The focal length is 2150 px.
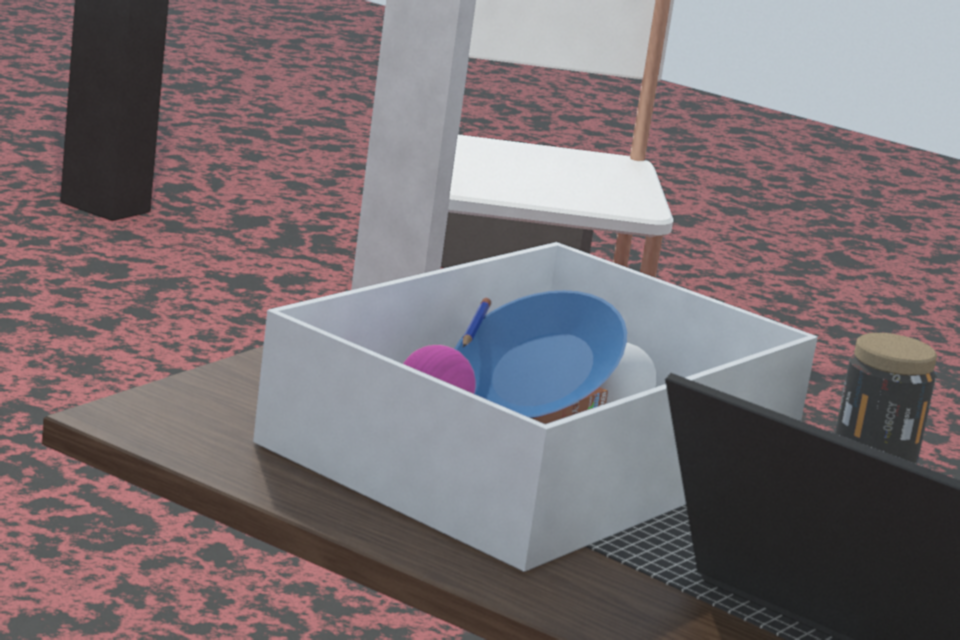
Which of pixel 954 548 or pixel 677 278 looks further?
pixel 677 278

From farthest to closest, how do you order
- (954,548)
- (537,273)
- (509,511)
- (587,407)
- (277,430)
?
(537,273) > (587,407) > (277,430) > (509,511) > (954,548)

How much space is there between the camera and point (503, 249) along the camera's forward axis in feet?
15.025

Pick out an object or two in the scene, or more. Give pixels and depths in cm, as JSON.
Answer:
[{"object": "jar", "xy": [888, 394], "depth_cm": 188.9}]

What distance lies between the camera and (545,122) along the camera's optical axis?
240.21 inches

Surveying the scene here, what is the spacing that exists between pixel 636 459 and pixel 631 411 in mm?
50

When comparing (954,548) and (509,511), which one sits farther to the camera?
(509,511)

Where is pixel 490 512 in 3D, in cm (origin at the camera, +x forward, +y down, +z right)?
(168.3, 15.1, 0.8)

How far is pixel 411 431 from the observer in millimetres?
1722

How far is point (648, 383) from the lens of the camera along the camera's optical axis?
1988 mm

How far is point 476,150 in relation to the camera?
12.578 ft

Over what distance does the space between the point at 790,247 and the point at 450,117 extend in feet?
6.667

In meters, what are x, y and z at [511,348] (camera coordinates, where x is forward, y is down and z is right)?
(1.943, 0.026, 0.028)

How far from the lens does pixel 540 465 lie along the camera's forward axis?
1.642 meters

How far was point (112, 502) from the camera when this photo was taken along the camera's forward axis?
10.914 ft

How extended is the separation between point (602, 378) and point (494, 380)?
0.114 metres

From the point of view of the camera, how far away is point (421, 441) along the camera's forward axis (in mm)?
1717

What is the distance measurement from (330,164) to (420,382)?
3701 millimetres
